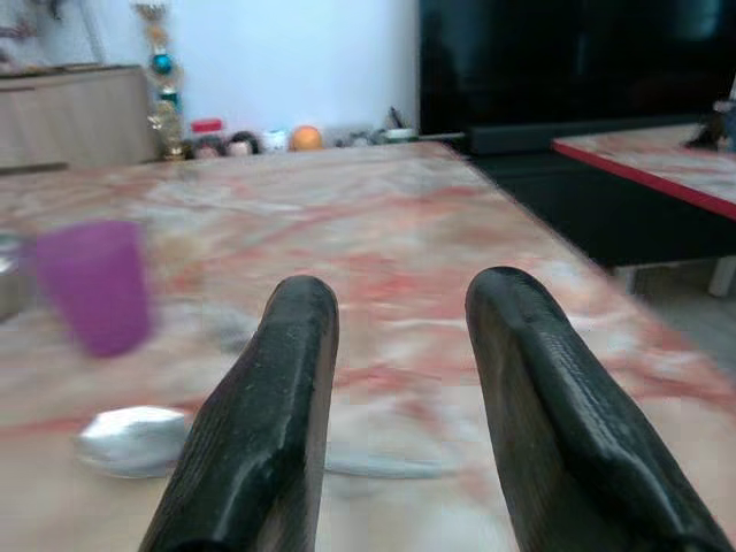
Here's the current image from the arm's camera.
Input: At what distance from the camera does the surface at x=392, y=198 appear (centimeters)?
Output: 61.5cm.
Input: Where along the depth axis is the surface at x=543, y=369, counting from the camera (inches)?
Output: Maybe 2.6in.
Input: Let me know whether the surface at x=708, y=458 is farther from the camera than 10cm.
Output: Yes.
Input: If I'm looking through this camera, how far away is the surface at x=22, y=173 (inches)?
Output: It's 39.0in away.
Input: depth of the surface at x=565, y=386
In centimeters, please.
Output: Roughly 6.3cm from the viewpoint.
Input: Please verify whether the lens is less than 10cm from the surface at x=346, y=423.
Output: No.
